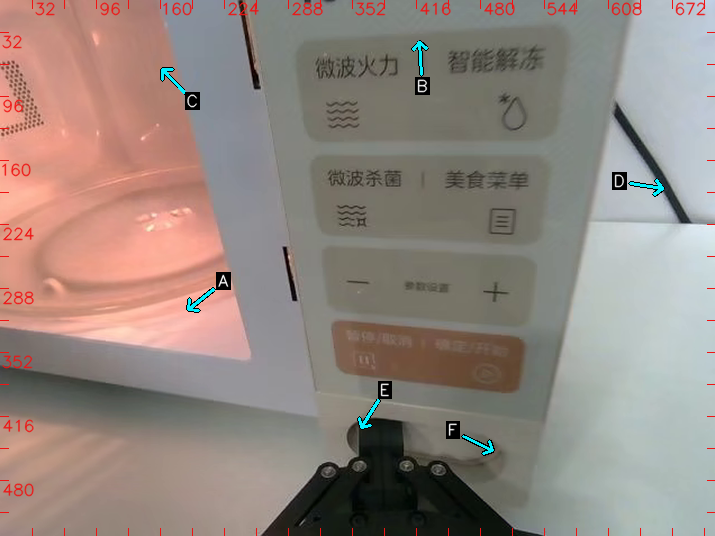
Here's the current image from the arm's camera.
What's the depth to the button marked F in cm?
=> about 15.1 cm
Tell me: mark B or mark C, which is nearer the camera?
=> mark B
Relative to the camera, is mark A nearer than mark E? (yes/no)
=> no
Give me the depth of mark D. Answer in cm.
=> about 37.1 cm
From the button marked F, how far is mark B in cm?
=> about 12.9 cm
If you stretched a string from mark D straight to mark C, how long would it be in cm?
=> about 44.1 cm
